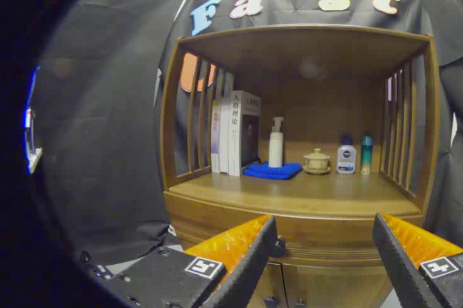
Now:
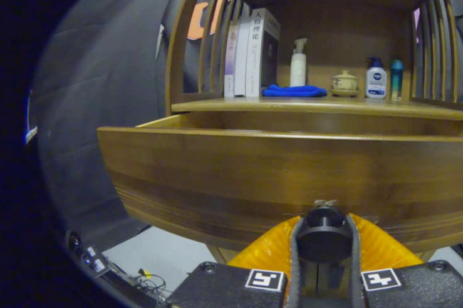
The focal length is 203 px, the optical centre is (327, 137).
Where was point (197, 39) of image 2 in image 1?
[189, 91]
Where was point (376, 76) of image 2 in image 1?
[345, 153]
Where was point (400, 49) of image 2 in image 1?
[374, 120]
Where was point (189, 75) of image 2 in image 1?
[185, 126]
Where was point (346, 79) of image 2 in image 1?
[316, 160]
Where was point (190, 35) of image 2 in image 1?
[182, 87]
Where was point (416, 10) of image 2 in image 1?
[389, 80]
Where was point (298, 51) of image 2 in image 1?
[276, 129]
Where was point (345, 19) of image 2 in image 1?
[320, 93]
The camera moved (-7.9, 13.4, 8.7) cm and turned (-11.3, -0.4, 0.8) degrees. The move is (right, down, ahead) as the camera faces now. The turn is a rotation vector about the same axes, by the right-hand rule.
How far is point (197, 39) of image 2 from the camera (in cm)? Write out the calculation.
Match in image 1: (189, 91)
Lens distortion: too large to triangulate
Depth by eye ≈ 78.7 cm
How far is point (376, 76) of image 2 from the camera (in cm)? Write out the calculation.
Match in image 1: (345, 153)
Lens distortion: too large to triangulate
Depth by eye ≈ 55.0 cm
